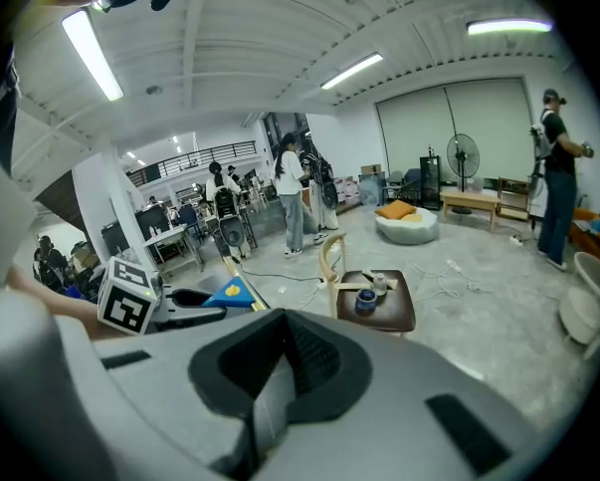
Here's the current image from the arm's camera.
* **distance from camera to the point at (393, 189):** 3.16 m
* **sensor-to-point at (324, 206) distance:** 2.59 m
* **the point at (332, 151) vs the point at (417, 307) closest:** The point at (417, 307)
